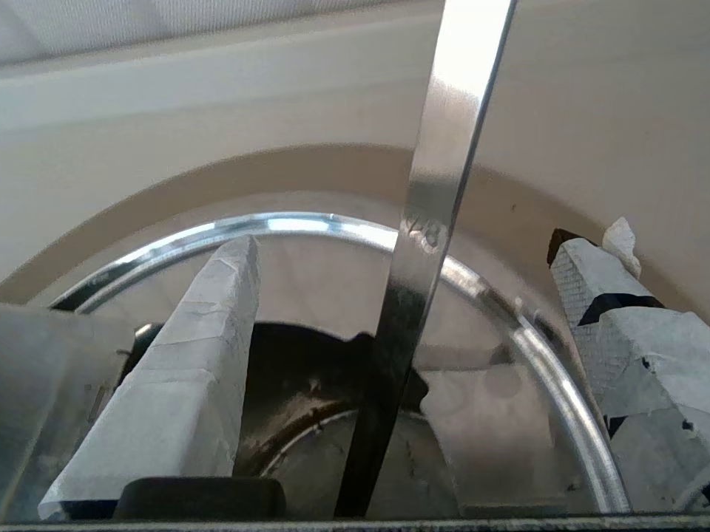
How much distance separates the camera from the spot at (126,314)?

18.8 centimeters

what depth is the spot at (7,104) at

27.2 centimeters

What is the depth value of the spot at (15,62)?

27.7 centimeters

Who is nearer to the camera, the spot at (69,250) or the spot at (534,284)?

the spot at (534,284)

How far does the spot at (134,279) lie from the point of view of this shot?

19.6 centimeters

